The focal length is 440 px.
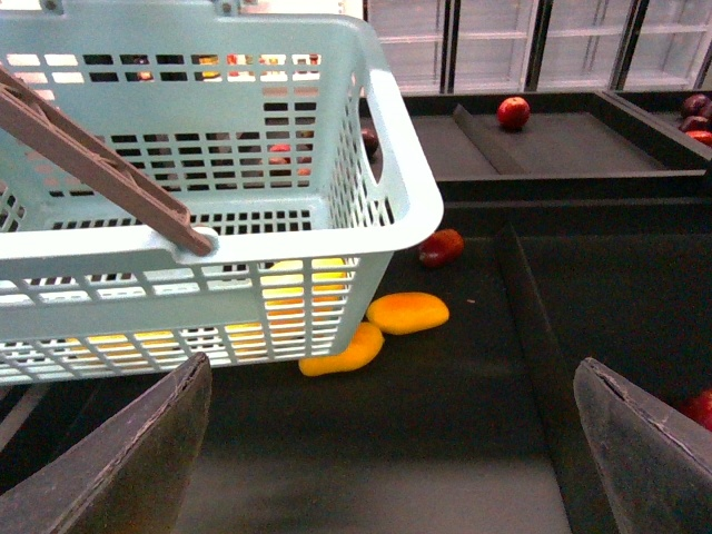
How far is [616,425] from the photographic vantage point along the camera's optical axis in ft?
0.28

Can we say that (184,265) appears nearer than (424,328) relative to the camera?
Yes

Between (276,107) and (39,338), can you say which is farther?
(276,107)

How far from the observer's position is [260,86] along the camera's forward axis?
1.351 ft

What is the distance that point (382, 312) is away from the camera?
2.190 ft

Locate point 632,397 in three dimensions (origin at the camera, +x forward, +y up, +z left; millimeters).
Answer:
(84, -24, -53)

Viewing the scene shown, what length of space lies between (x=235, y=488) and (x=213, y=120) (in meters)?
0.40

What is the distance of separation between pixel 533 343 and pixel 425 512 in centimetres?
28.4

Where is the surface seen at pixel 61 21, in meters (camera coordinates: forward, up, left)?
(0.354, 0.202, 0.238)

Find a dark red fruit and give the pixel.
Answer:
(442, 245)

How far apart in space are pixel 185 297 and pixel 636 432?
0.22m

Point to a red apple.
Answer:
(514, 111)

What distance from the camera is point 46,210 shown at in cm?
45.5

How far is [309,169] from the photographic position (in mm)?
481

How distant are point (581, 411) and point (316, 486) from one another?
45.9cm

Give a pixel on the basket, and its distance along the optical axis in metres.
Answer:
(224, 199), 0.487 metres

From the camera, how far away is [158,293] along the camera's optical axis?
9.38 inches

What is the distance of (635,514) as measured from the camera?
0.08 metres

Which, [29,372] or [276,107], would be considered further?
[276,107]

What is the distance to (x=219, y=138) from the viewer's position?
45.7 centimetres
